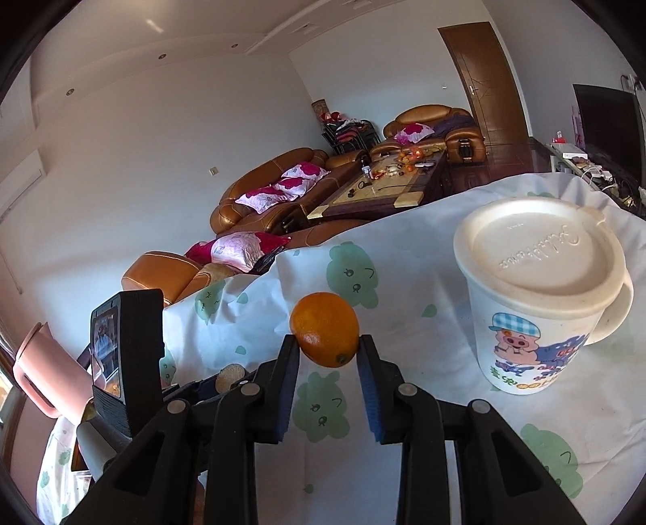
How far into the scene is the point at column 468, row 325, counting from the camera? No need to be exact. about 17 centimeters
Tell me the distance from the viewpoint to the point at column 254, row 324. No need to be exact. about 24 centimeters
Tell me which of the cloth near column 403, row 258 and the lidded mug near column 537, row 299 sits nearer to the lens. the lidded mug
So which is further, the point at column 212, row 89 or the point at column 324, row 450? the point at column 212, row 89
Range to the point at column 455, row 95? No need to be exact. about 262 centimeters
please estimate depth for the point at column 147, row 378
No need to be exact. about 10 centimeters
What is the distance between the camera and the point at column 524, row 363? No need to be exact. about 9 centimeters
How far are the cloth near column 403, row 258 and the lidded mug near column 537, row 299 from each other? No need to be exact. about 14 centimeters
